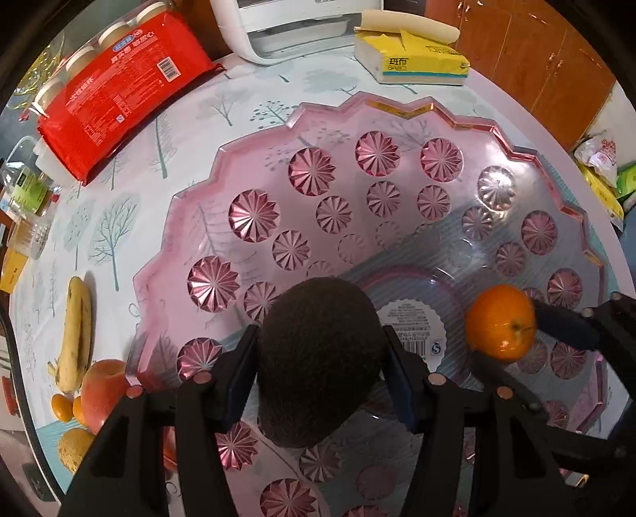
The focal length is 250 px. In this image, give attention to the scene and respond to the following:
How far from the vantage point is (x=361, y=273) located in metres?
0.155

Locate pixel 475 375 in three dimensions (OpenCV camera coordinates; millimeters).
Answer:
(84, 56, 100)

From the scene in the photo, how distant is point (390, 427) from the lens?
0.120m

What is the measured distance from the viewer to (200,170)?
0.679 ft

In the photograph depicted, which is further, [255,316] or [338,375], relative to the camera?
[255,316]

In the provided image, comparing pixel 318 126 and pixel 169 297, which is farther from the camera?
pixel 318 126

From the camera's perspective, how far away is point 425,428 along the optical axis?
0.060 metres

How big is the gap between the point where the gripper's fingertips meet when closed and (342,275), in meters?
0.042

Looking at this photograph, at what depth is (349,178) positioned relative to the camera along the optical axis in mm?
142

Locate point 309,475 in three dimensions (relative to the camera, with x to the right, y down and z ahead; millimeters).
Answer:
(-4, 108, 95)

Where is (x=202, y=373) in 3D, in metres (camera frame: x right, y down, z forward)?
(-0.041, 0.037, 0.075)

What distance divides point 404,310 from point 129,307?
0.222m

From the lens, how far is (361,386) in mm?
81

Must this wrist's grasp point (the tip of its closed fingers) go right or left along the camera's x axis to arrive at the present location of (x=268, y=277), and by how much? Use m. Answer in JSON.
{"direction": "left", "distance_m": 0.027}

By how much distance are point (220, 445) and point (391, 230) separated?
159 millimetres

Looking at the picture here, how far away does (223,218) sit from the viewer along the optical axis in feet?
0.396

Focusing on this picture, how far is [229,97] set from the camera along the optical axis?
0.249 meters

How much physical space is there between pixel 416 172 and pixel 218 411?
6.44 inches

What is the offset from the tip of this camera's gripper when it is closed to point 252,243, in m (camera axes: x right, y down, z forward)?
(-0.035, -0.049, 0.000)

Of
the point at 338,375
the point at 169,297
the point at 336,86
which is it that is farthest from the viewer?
the point at 336,86

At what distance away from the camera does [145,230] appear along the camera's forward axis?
0.192 meters

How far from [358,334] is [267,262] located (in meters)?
0.073

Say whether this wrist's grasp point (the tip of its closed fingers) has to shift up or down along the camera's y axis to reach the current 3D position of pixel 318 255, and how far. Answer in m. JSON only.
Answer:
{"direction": "up", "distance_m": 0.043}

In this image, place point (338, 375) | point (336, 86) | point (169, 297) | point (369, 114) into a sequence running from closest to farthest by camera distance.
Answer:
point (338, 375)
point (169, 297)
point (369, 114)
point (336, 86)

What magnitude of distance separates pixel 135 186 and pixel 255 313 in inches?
9.11

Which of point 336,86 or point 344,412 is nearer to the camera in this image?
point 344,412

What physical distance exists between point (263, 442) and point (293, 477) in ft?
0.086
